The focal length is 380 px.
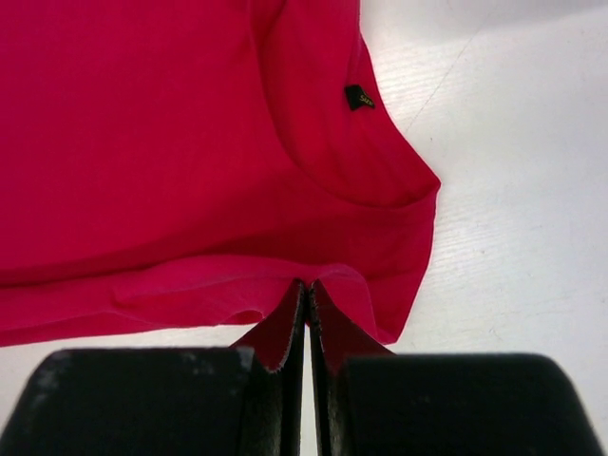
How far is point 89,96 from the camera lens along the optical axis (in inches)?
10.35

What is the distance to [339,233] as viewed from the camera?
26.9 cm

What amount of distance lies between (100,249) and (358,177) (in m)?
0.205

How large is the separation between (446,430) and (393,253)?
0.793 ft

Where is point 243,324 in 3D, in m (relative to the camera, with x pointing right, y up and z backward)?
(-0.054, -0.072, -0.296)

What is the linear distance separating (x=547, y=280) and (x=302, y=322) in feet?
0.800

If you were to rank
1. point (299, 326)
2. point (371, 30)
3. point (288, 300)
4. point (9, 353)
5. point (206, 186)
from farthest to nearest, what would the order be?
point (9, 353) > point (206, 186) > point (371, 30) > point (288, 300) > point (299, 326)

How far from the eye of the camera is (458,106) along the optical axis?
248mm

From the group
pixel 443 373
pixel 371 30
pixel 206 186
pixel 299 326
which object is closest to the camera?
pixel 443 373

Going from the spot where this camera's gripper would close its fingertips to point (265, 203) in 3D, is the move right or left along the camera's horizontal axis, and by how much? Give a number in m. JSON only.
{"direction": "left", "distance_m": 0.032}

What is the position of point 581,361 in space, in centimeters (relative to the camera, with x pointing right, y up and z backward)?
(20.7, -9.8, -28.2)

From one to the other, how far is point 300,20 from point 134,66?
0.119 metres

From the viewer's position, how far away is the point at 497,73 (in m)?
0.241

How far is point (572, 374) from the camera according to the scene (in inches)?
11.24

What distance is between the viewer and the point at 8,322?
0.293 metres

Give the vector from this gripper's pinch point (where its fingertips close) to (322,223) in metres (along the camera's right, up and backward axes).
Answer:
(0.009, 0.025, -0.120)

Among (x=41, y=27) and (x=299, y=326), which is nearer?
(x=299, y=326)

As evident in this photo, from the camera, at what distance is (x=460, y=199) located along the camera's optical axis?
261 mm

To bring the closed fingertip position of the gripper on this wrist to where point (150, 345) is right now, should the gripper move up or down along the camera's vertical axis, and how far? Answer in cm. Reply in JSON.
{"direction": "down", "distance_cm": 7.5}

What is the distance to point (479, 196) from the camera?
26.0 centimetres

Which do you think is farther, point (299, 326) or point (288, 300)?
point (288, 300)

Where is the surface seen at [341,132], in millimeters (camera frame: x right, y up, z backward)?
(20, 69, -253)

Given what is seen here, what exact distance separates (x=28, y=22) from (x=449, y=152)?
302 mm

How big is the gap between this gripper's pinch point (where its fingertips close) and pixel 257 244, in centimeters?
13.5

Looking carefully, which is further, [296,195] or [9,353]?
[9,353]

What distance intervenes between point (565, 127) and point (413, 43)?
116 mm

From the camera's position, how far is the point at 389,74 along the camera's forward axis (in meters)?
0.246
